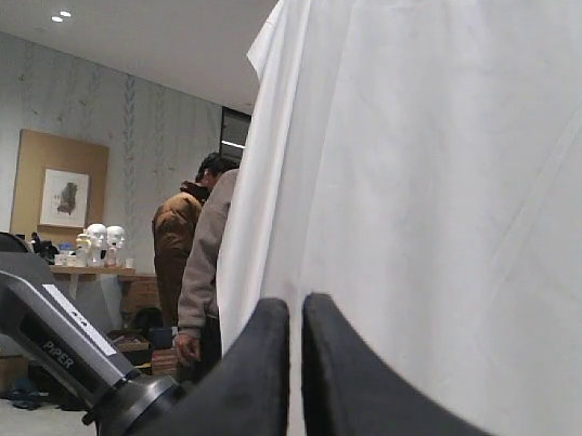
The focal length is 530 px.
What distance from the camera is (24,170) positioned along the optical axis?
493.4 cm

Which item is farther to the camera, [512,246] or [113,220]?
[113,220]

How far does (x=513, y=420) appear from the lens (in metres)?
0.755

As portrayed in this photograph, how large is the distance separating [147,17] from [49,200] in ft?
6.557

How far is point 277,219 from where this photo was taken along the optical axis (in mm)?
993

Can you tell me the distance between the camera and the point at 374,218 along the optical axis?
0.890m

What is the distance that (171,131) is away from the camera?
5.840 metres

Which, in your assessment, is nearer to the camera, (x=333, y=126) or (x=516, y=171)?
(x=516, y=171)

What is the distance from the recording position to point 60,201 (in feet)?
16.781

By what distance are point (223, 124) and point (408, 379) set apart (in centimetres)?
563.7

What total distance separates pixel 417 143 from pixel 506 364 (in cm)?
35.2

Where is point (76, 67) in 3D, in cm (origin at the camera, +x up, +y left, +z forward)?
(149.2, 212.5, 524.5)

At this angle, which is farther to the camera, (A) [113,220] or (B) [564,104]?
(A) [113,220]

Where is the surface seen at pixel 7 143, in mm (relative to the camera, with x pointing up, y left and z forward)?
(684, 2595, 4838)

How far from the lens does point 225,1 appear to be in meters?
3.999

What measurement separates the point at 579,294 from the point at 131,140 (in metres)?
5.342

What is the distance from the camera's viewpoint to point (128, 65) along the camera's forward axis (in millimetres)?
5285
